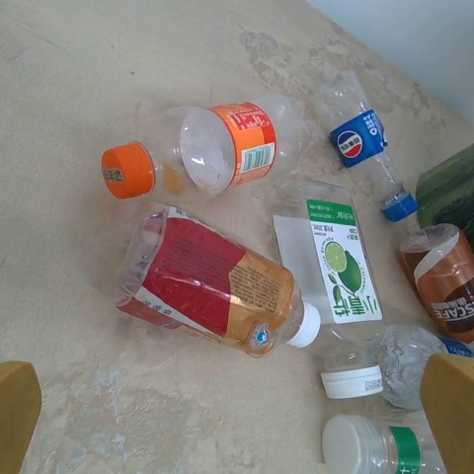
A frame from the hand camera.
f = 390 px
If the photo were cut along a vertical line running between the orange-labelled bottle at (207, 148) and the lime-label bottle at (331, 252), which piece would hold the lime-label bottle at (331, 252), the right or left one? right
If this photo were printed on thin paper and viewed from the front, which side would the lime-label bottle at (331, 252) be on, right or left? right
Looking from the camera, where would a wedge on the orange-labelled bottle at (207, 148) stop it from drifting sideways into the brown bottle at (449, 291), right or left? right
Moving a pointer rightward across the image, is the brown bottle at (449, 291) reached after the red-labelled bottle at (207, 281)? yes
